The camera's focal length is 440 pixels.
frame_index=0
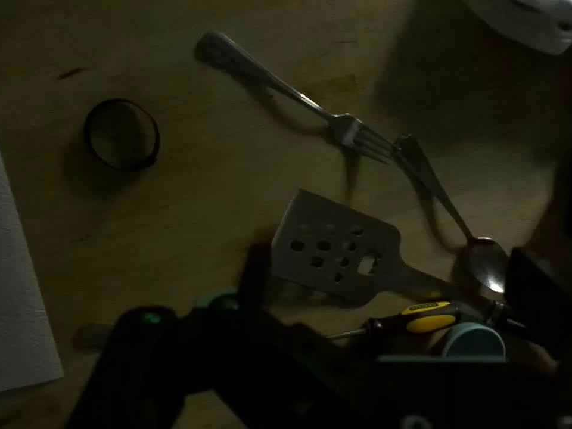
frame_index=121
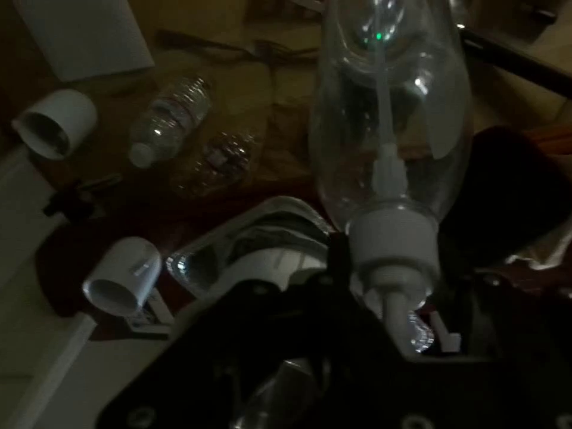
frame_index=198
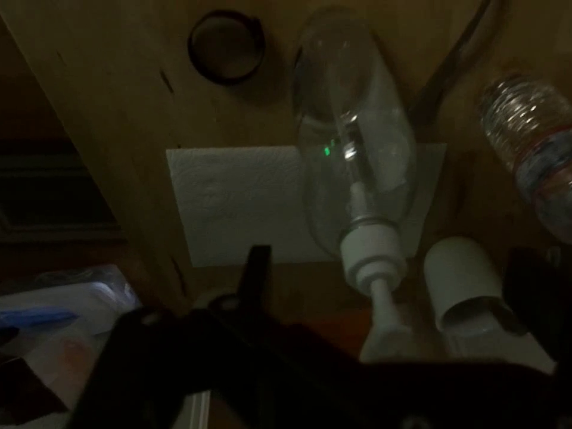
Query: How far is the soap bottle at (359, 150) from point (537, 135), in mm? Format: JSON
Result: {"result_mm": 179}
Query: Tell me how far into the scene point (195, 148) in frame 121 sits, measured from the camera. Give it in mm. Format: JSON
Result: {"result_mm": 739}
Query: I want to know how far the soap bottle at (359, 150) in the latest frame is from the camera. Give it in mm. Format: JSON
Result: {"result_mm": 239}
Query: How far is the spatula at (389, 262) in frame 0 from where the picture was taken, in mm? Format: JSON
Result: {"result_mm": 426}
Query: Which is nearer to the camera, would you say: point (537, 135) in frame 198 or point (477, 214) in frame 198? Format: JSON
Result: {"result": "point (537, 135) in frame 198"}
